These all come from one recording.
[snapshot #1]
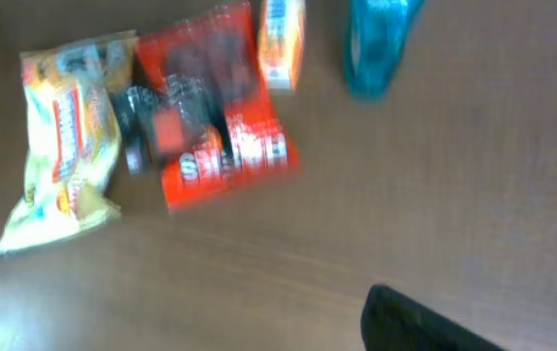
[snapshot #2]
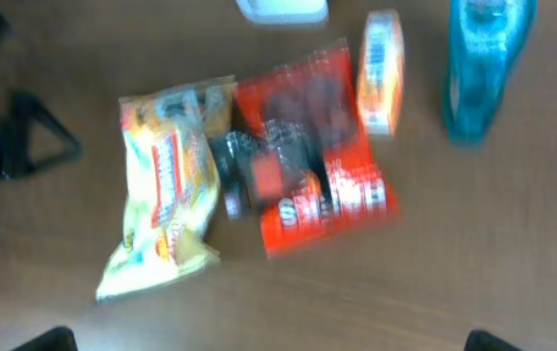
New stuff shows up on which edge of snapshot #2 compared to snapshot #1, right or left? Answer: left
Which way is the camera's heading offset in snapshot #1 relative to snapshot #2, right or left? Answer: right
